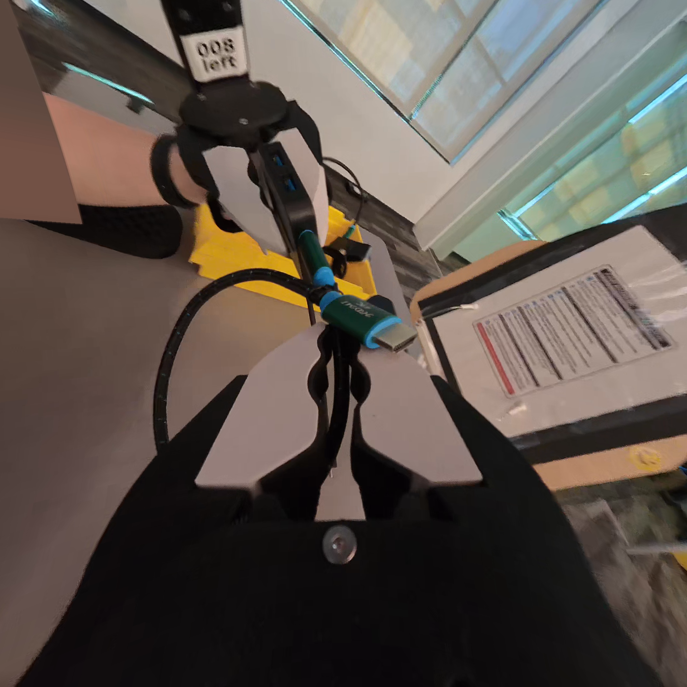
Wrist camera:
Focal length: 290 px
Of pixel (x=495, y=68) and pixel (x=441, y=275), the one nearer the lens is pixel (x=495, y=68).
How much farther pixel (x=68, y=89) is than pixel (x=672, y=395) from the camera: 155 mm.
Seen from the camera, pixel (x=139, y=152) lies at a depth of 296 mm.
Measured from the camera, pixel (x=473, y=109) is 2726 mm away.
From the lens, pixel (x=224, y=151) is about 191 mm away.
Between pixel (x=139, y=152) and pixel (x=473, y=109), the distance is 3470 mm.
